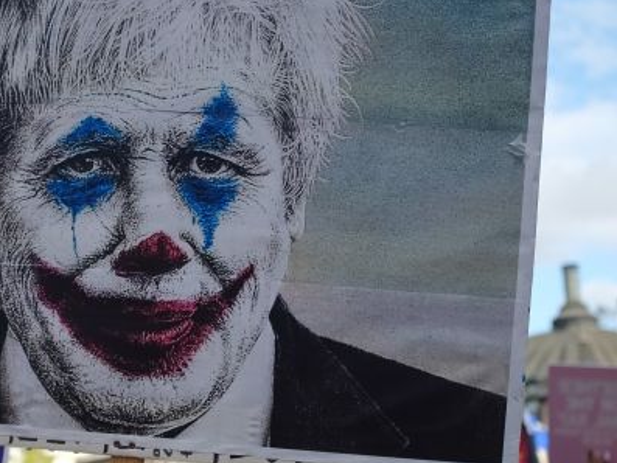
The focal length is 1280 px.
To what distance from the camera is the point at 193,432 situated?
10.3 feet

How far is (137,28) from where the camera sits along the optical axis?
3.34 m

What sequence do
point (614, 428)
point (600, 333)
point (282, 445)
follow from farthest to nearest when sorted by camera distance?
1. point (600, 333)
2. point (614, 428)
3. point (282, 445)

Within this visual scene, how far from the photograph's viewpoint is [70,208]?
129 inches

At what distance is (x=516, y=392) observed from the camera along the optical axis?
3145mm

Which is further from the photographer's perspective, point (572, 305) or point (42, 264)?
point (572, 305)

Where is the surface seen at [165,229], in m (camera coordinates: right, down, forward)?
(-0.36, -0.01, 3.23)

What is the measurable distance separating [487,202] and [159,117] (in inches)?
33.8

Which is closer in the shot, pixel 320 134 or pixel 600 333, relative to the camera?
pixel 320 134

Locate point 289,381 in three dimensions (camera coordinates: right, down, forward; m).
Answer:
(-0.05, 0.37, 3.18)

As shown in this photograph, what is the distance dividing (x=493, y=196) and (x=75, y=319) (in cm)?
110

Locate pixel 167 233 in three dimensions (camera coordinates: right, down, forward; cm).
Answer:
(-36, 1, 323)

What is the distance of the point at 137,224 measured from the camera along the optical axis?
10.7 ft

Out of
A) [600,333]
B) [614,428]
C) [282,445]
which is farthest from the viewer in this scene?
[600,333]

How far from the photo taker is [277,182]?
326 cm

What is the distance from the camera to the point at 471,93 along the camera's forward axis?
3.25 meters

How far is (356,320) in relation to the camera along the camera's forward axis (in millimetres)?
3188

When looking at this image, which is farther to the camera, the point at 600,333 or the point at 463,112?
the point at 600,333

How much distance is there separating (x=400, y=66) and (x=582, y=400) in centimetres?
964

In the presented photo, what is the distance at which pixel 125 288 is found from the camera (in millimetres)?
3232

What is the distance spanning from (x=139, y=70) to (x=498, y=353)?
45.7 inches

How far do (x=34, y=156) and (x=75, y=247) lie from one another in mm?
275

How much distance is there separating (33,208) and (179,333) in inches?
20.2
